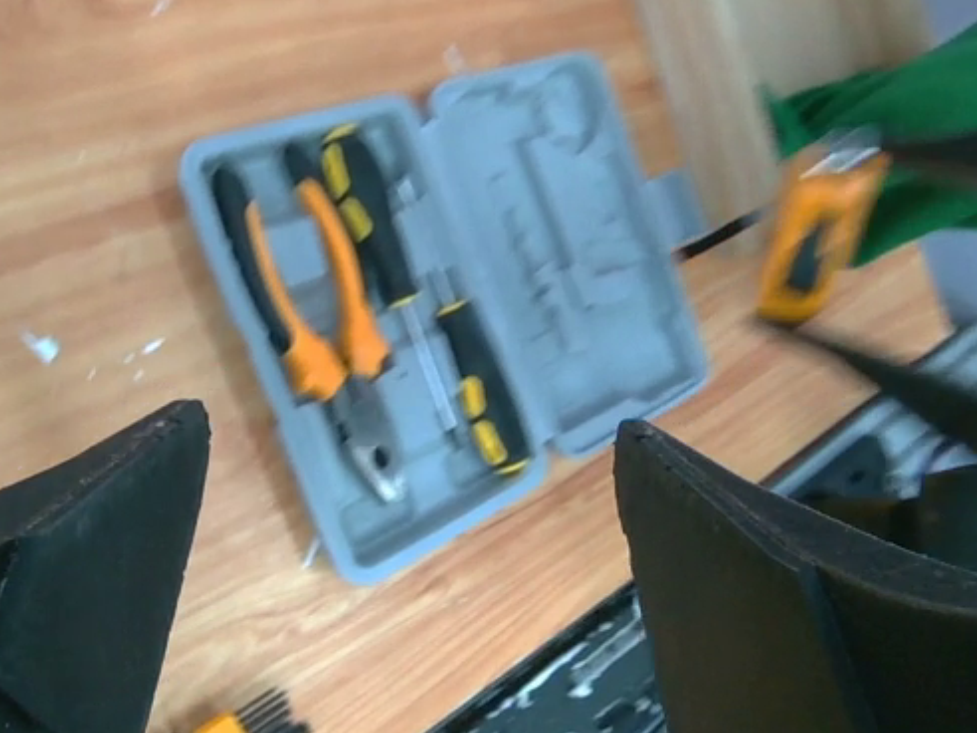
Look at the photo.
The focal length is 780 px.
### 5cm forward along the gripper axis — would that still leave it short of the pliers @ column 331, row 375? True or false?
True.

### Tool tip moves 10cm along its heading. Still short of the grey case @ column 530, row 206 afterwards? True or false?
True.

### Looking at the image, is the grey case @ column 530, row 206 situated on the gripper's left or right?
Right.

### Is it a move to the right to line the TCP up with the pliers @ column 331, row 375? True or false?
False.

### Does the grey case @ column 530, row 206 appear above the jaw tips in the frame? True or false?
True.

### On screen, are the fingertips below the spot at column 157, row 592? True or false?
False.

